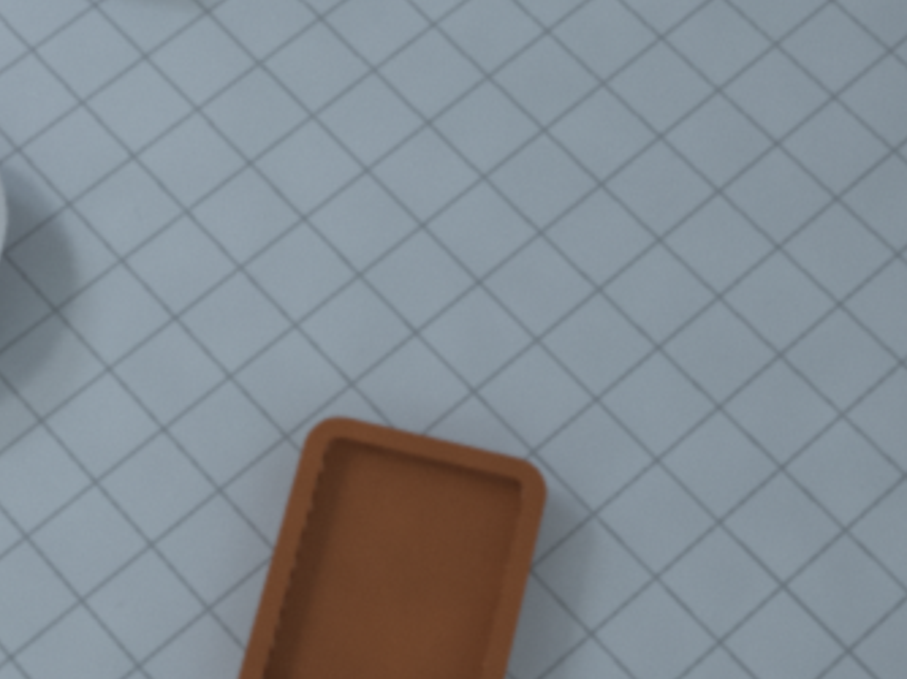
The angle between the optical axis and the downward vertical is 25 degrees.
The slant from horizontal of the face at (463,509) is 0 degrees.
